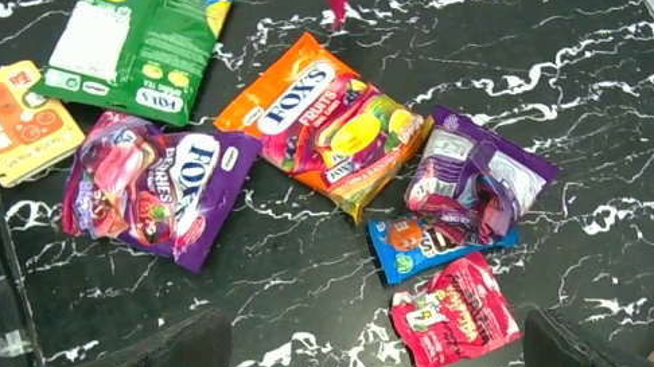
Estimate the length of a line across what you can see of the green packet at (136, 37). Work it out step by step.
Physical span ≈ 12.6 cm
Endpoints: (72, 13), (206, 63)
Span in the image = √((206 − 72)² + (63 − 13)²) = 143 px
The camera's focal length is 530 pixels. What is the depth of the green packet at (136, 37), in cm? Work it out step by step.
Depth = focal length × physical span / span in the image = 530 × 12.6 / 143 = 46.7 cm
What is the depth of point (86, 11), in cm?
48.8
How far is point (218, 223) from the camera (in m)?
0.455
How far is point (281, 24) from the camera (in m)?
0.543
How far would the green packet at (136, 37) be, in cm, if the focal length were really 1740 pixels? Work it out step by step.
Depth = focal length × physical span / span in the image = 1740 × 12.6 / 143 = 153.3 cm
